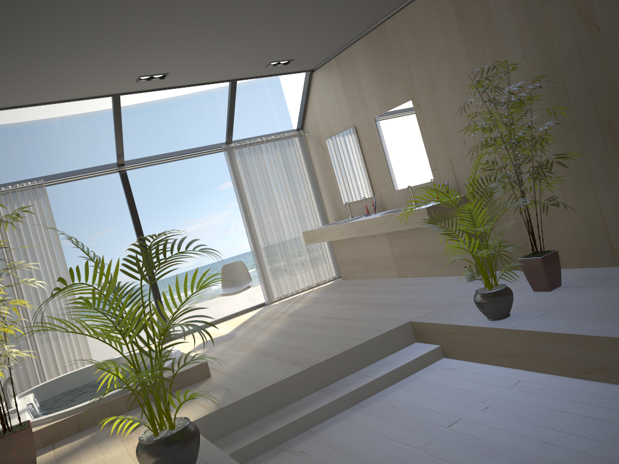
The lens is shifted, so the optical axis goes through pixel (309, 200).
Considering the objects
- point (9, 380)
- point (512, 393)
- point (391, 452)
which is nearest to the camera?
point (391, 452)

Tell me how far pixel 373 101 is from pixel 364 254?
188cm

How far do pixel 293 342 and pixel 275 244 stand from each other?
243cm

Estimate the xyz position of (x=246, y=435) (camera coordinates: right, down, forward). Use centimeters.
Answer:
(-38, 144, 325)

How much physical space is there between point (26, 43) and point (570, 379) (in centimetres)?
421

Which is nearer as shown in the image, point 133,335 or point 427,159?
point 133,335

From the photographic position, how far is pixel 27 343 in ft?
17.6

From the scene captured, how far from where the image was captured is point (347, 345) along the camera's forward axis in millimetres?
3966

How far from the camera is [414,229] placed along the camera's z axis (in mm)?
5737

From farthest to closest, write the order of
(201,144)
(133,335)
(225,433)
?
(201,144), (225,433), (133,335)

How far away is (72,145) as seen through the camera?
15.6 meters

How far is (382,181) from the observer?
6220mm

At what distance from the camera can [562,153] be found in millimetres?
4242

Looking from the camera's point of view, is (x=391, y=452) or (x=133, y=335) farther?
(x=391, y=452)

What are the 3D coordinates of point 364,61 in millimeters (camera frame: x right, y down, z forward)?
(614, -1556, 6005)

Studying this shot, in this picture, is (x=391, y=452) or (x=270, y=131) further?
(x=270, y=131)

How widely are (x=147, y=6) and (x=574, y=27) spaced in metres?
3.11

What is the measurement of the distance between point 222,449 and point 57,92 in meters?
3.66

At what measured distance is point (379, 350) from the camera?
3984 mm

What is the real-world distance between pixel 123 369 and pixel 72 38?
2.72m

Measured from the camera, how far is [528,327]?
10.8ft

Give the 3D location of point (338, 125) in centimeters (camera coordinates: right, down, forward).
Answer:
(36, -93, 670)

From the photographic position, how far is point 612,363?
110 inches
